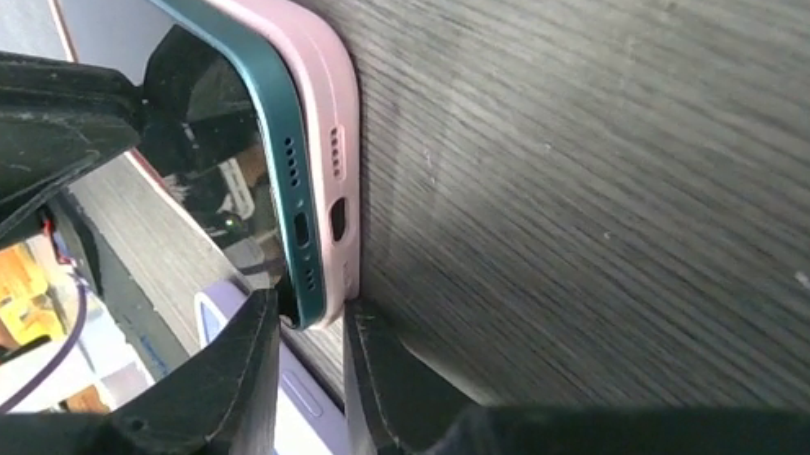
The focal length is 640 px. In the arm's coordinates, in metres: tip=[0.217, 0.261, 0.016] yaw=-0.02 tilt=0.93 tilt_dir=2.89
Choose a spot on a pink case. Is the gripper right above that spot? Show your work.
Pink case: pixel (312, 51)
Spot straight below the gripper: (341, 290)
Offset right in the picture ≈ 0.002 m
Offset up in the picture ≈ 0.064 m
Picture right, in the arm's axes = (cos(yaw), sin(yaw)) = (cos(-0.02), sin(-0.02)) = (1.000, -0.020)
Picture up, in the arm's axes = (-sin(yaw), cos(yaw)) = (0.020, 1.000)
Move = offset right × picture right + offset up × picture up = 0.002 × (1.000, -0.020) + 0.064 × (0.020, 1.000) = (0.003, 0.064) m
New position = tip + move = (0.217, 0.261) + (0.003, 0.064) = (0.220, 0.325) m
Distance to move = √(0.003² + 0.064²) = 0.064 m
Lined up (within 0.02 m)? 0.064 ≥ 0.02, so no
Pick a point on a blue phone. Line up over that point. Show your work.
Blue phone: pixel (221, 128)
Spot straight below the gripper: (341, 290)
Offset right in the picture ≈ -0.017 m
Offset up in the picture ≈ 0.044 m
Picture right, in the arm's axes = (cos(yaw), sin(yaw)) = (cos(-0.02), sin(-0.02)) = (1.000, -0.020)
Picture up, in the arm's axes = (-sin(yaw), cos(yaw)) = (0.020, 1.000)
Move = offset right × picture right + offset up × picture up = -0.017 × (1.000, -0.020) + 0.044 × (0.020, 1.000) = (-0.016, 0.044) m
New position = tip + move = (0.217, 0.261) + (-0.016, 0.044) = (0.201, 0.305) m
Distance to move = √((-0.016)² + 0.044²) = 0.047 m
Already lined up (within 0.02 m)? 0.047 ≥ 0.02, so no
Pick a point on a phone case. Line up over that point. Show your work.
Phone case: pixel (262, 70)
Spot straight below the gripper: (341, 290)
Offset right in the picture ≈ 0.000 m
Offset up in the picture ≈ 0.062 m
Picture right, in the arm's axes = (cos(yaw), sin(yaw)) = (cos(-0.02), sin(-0.02)) = (1.000, -0.020)
Picture up, in the arm's axes = (-sin(yaw), cos(yaw)) = (0.020, 1.000)
Move = offset right × picture right + offset up × picture up = 0.000 × (1.000, -0.020) + 0.062 × (0.020, 1.000) = (0.001, 0.062) m
New position = tip + move = (0.217, 0.261) + (0.001, 0.062) = (0.218, 0.323) m
Distance to move = √(0.001² + 0.062²) = 0.062 m
Already lined up (within 0.02 m)? 0.062 ≥ 0.02, so no
